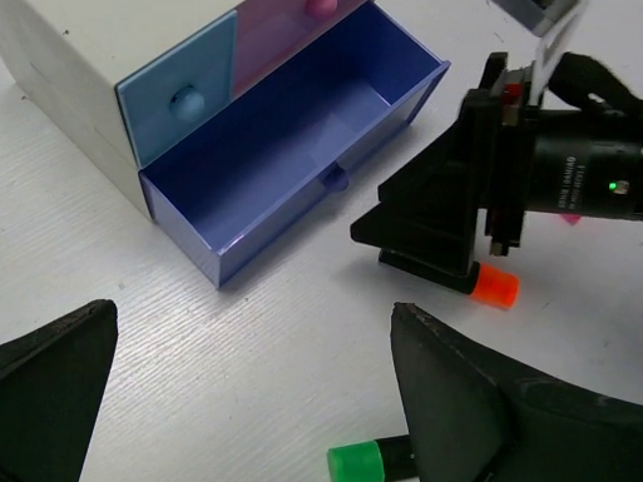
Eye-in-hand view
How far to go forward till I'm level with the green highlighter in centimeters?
About 1.5 cm, forward only.
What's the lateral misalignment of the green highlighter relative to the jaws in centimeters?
6.1 cm to the right, roughly.
